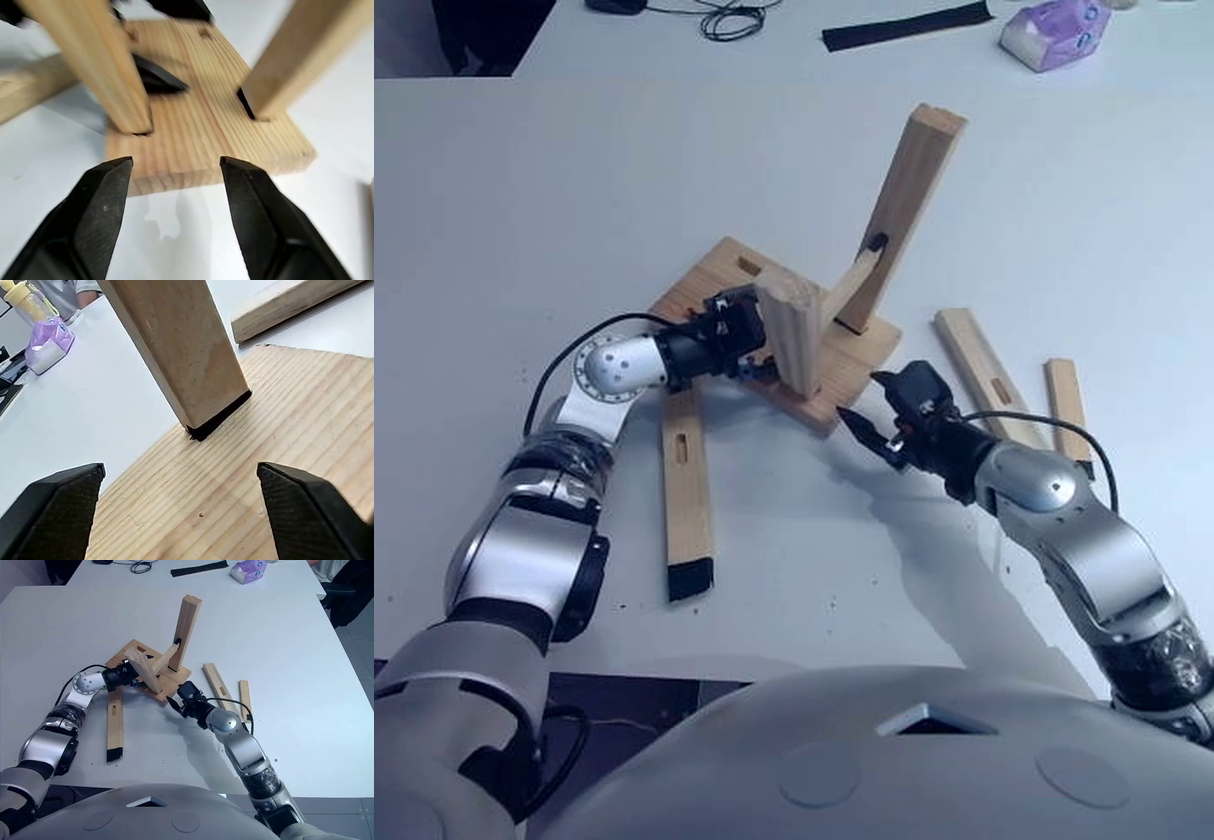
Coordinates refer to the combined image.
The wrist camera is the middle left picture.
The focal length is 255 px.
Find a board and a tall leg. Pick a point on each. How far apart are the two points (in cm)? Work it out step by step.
Board: at (234, 513), depth ~ 11.6 cm
Tall leg: at (165, 326), depth ~ 13.2 cm
Offset in the image plane ~ 9.8 cm
Depth offset = 13.2 - 11.6 = 1.6 cm
Straight-line distance = sqrt(offset in the image plane**2 + depth offset**2) = sqrt(9.8**2 + 1.6**2) = 9.9 cm
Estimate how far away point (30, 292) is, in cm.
68.7
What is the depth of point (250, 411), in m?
0.150
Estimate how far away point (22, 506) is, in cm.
6.4
